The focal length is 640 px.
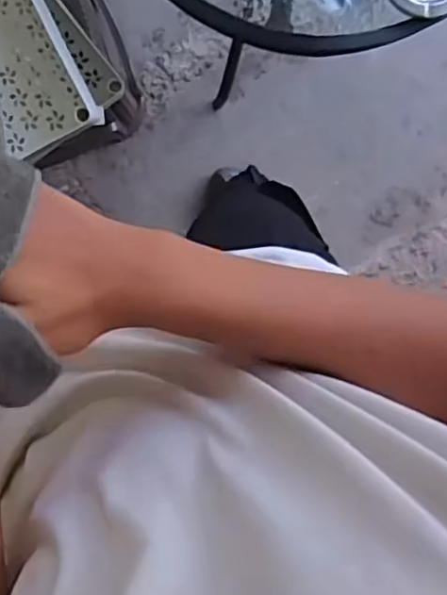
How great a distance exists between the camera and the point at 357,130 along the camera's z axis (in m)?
1.533

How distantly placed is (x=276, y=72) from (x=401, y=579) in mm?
1424

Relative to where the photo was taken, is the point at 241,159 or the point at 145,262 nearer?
the point at 145,262

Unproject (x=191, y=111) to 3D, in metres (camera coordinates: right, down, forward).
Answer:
(-0.075, -0.448, 1.495)

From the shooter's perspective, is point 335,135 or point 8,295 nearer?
point 8,295

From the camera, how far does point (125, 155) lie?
146.7 cm

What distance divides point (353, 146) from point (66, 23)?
837 millimetres

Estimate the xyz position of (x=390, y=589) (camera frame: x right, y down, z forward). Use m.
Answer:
(0.052, 0.092, 0.218)

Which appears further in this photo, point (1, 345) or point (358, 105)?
point (358, 105)

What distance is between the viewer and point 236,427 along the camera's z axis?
0.337 m

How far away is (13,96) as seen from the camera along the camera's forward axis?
0.880m

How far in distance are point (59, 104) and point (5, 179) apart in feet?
2.025

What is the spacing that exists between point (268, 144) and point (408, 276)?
47.1 cm

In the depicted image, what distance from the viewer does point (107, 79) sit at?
0.919 m

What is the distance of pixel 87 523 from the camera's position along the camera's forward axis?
323 mm

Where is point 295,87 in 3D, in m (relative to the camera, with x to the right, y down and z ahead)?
(0.174, -0.507, 1.509)

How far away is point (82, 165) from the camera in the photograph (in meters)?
1.485

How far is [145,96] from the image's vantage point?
145.7 cm

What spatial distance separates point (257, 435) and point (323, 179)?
132.0cm

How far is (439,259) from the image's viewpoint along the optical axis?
5.284ft

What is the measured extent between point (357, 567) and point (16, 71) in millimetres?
835

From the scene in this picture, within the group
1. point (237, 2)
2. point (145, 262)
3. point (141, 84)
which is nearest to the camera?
point (145, 262)

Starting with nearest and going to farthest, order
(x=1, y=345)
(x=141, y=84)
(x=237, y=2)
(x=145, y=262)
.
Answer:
(x=1, y=345) → (x=145, y=262) → (x=237, y=2) → (x=141, y=84)
